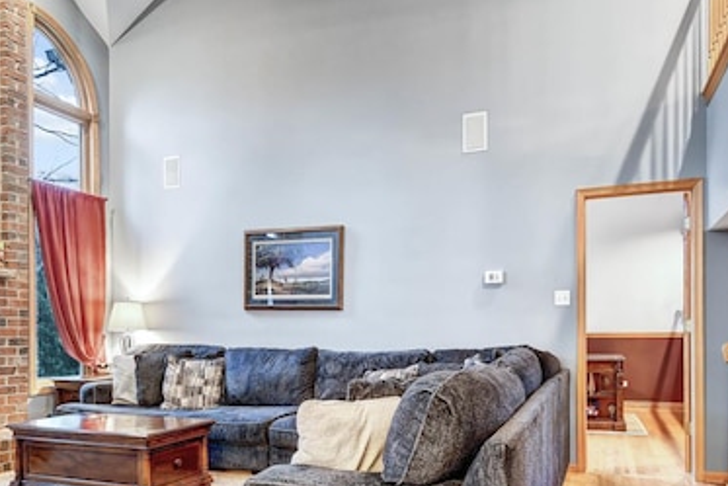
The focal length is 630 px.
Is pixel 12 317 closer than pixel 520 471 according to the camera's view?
No

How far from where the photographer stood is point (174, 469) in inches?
139

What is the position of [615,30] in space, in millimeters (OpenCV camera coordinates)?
(1736, -1446, 4424)

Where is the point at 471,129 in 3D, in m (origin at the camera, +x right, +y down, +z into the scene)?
(0.80, -0.83, 4.75)

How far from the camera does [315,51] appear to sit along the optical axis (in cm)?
534

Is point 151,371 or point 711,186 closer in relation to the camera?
point 711,186

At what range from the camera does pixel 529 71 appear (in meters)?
4.64

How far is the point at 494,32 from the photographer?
4.77m

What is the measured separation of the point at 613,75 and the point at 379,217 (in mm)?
1943

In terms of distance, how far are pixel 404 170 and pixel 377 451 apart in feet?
10.8

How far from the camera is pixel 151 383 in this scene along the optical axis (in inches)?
186

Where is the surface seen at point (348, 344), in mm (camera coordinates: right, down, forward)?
(-121, 818, 4945)

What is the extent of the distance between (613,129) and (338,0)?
2426mm

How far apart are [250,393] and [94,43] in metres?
3.57

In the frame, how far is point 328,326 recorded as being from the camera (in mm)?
5022

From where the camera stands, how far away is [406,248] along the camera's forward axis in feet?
15.9

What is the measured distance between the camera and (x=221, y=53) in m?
5.70

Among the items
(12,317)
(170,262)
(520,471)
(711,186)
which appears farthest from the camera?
(170,262)

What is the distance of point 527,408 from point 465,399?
19.4 inches

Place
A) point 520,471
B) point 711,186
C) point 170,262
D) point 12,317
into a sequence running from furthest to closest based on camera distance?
1. point 170,262
2. point 12,317
3. point 711,186
4. point 520,471

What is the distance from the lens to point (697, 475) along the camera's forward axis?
387 centimetres

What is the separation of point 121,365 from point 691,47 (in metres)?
4.61

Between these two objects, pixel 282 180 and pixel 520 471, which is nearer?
pixel 520 471
